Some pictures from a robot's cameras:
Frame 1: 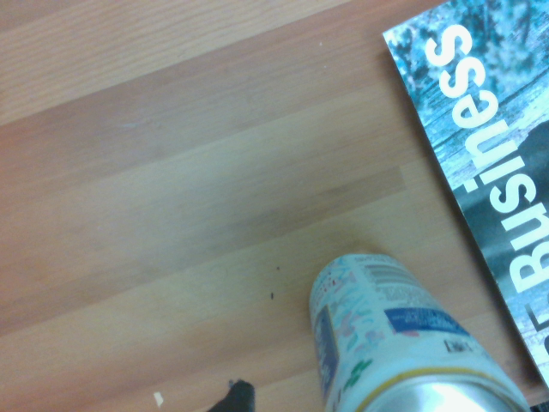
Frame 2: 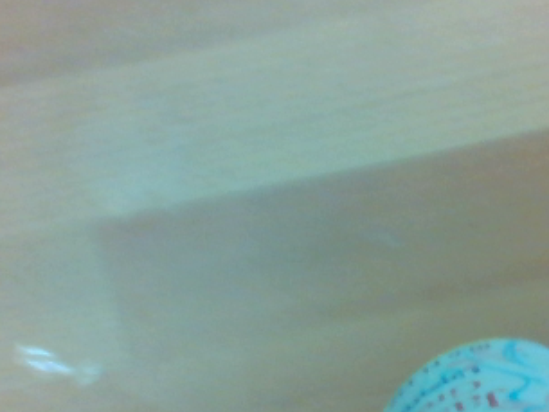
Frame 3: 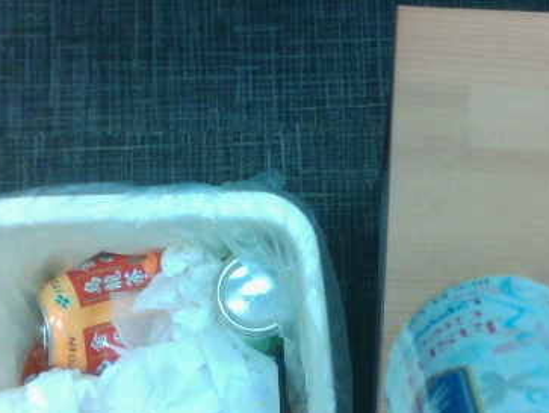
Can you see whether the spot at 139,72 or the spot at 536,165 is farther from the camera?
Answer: the spot at 139,72
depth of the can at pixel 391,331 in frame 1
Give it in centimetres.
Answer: 15.2 cm
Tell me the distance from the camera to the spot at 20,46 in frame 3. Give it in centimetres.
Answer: 93.1 cm
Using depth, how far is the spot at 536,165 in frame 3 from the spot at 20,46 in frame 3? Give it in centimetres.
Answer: 64.0 cm
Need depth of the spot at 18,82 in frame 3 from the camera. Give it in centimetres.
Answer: 92.6 cm
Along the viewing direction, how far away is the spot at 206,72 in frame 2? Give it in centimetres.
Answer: 33.6 cm
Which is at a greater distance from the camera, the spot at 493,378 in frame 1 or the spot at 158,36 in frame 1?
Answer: the spot at 158,36 in frame 1
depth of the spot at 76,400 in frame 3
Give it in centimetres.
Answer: 67.2 cm
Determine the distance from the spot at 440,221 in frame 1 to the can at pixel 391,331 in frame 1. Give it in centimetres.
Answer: 13.2 cm
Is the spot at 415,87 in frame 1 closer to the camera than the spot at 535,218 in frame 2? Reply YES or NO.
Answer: YES
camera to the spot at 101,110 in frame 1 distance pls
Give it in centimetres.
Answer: 26.9 cm
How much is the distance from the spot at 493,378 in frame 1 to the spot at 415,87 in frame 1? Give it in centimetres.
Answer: 15.7 cm
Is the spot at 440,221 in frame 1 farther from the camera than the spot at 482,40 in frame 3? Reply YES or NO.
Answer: NO
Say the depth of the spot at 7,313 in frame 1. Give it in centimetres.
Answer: 27.5 cm
